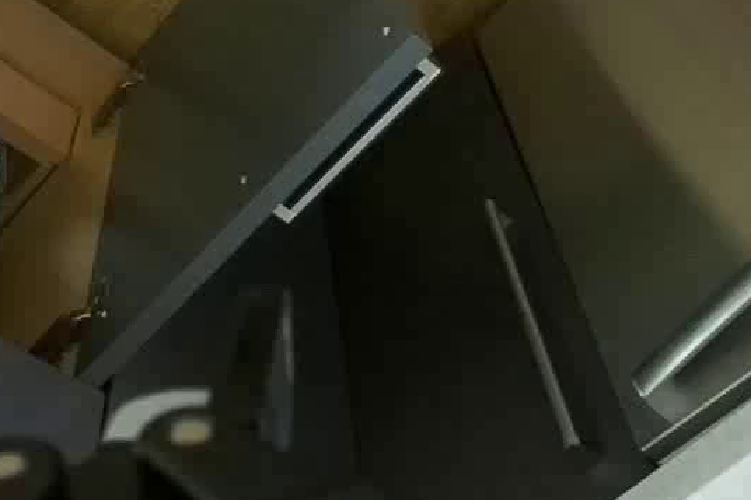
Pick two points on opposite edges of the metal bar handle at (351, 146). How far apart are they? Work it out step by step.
Real size: about 16.7 cm
Edge pixels: (281, 218), (434, 63)
Size in pixels = sqrt((434 - 281)^2 + (218 - 63)^2) = 218 px
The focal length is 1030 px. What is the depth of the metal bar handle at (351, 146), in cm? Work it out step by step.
Depth = focal length * real size / size in pixels = 1030 * 16.7 / 218 = 78.9 cm
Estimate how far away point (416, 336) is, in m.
1.04
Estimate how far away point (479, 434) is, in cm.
87.1
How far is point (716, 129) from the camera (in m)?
0.87
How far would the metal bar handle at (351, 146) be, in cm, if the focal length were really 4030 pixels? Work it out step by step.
Depth = focal length * real size / size in pixels = 4030 * 16.7 / 218 = 308.7 cm
